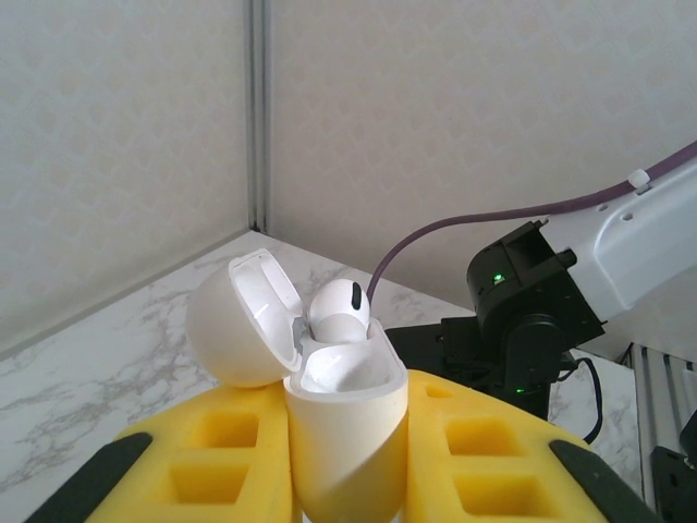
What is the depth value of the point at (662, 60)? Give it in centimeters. 51.6 cm
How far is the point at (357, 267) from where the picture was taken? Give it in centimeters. 86.8 cm
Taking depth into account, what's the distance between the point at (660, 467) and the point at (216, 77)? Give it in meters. 0.818 m
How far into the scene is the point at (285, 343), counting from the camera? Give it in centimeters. 7.6 cm
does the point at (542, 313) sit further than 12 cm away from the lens yep
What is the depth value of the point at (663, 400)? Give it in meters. 0.559 m
